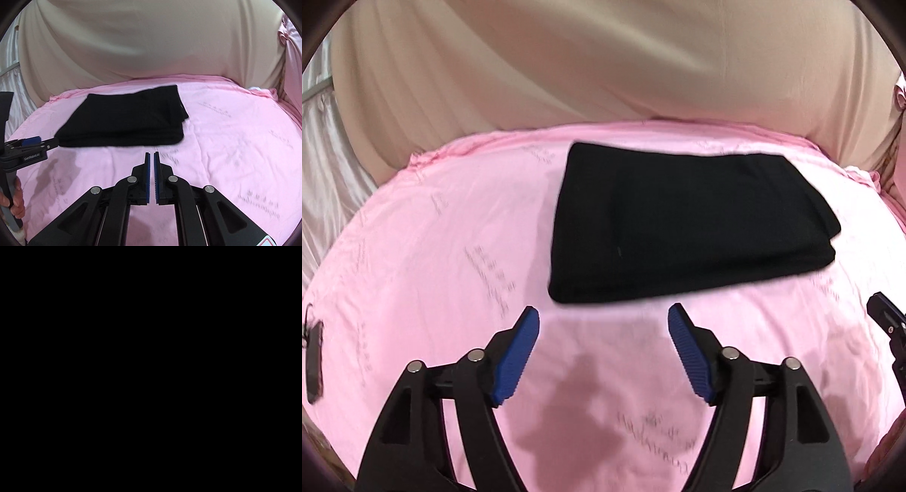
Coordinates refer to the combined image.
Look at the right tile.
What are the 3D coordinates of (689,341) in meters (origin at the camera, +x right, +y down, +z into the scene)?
(0.037, 0.040, 0.088)

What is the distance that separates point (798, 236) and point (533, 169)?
1.229 ft

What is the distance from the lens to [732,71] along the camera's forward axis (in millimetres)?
250

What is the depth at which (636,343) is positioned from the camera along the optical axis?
0.520ft

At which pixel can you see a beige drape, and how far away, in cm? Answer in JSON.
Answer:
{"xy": [566, 64], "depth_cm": 29.1}

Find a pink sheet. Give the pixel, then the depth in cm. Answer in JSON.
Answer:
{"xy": [426, 242], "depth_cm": 25.4}

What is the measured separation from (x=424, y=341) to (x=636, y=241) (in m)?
0.213

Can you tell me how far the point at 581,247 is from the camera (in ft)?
0.591

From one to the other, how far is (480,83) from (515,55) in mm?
100

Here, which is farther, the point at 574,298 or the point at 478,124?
the point at 478,124

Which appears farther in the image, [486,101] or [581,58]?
[486,101]

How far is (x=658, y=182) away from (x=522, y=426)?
0.813 feet

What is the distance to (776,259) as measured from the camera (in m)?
0.162

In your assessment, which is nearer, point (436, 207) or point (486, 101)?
point (436, 207)

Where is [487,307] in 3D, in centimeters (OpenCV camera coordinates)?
(-10.2, 5.3, 18.6)

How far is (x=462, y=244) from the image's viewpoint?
243mm

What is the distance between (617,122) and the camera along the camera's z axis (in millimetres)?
402

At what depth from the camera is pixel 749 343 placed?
0.471ft

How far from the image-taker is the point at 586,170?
10.24 inches
